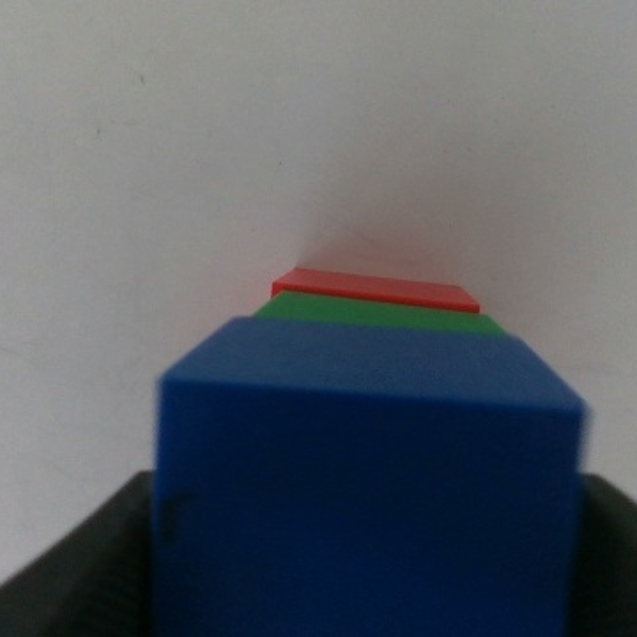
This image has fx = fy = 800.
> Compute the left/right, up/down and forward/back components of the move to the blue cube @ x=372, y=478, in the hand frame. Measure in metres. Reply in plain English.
The move is 0.001 m right, 0.021 m up and 0.018 m back.
